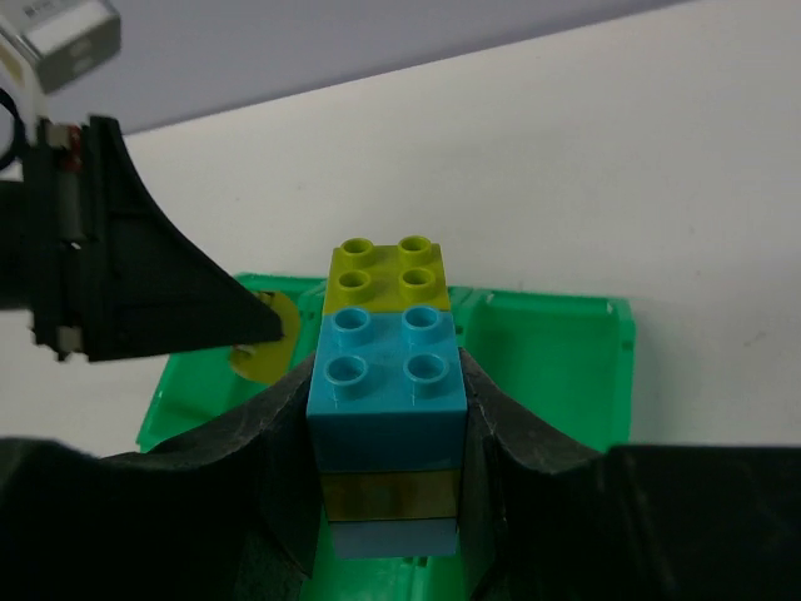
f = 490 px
- Splitting the image down the middle, would the right piece hold less or more of the green tray at (557, 353) than the left piece?
- More.
- Is a small leftward camera yaw a good way to centre the green tray at (557, 353)?
- No.
- Which of the yellow-green brick at (396, 278) or the cyan lego at (388, 401) has the larger y coordinate if y increases downward in the image?
- The cyan lego.
- With image rows numbered from the top starting at zero, is the row number of the cyan lego at (388, 401) smaller than that of the yellow-green brick at (396, 278)?
- No.
